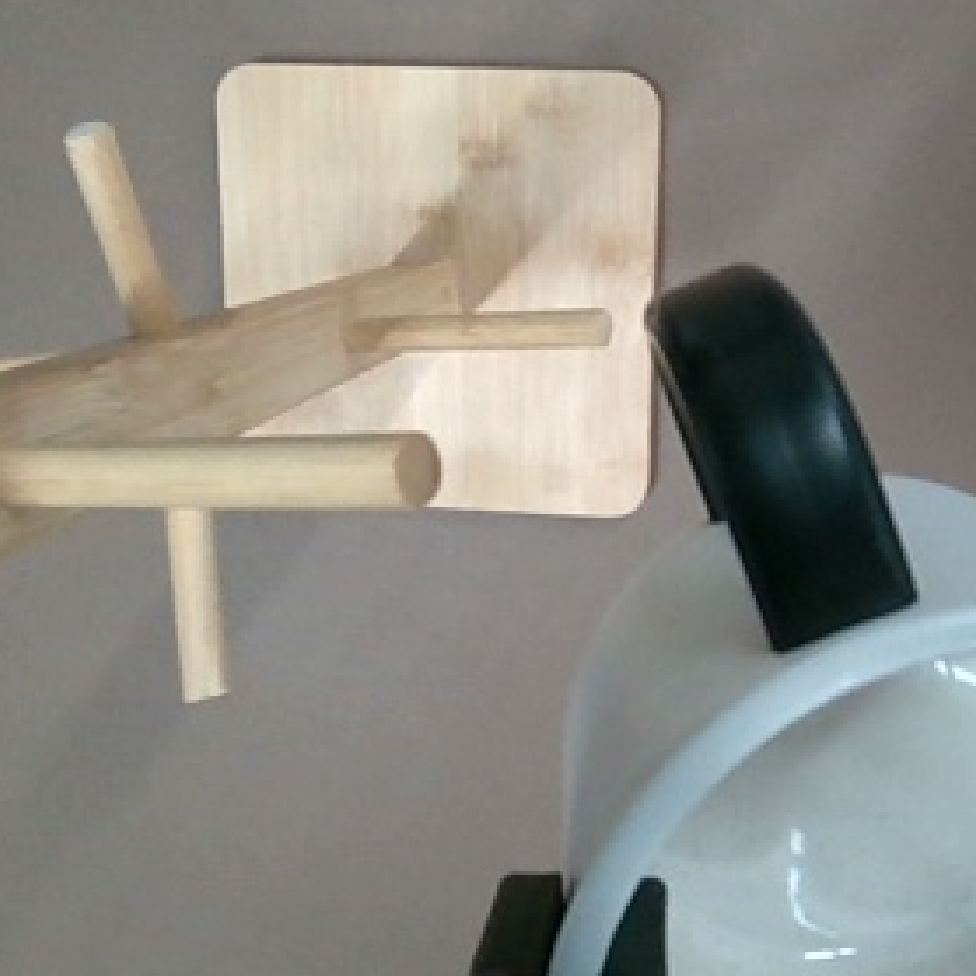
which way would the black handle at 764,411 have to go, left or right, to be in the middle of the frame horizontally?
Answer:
left
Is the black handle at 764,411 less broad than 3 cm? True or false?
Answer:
true
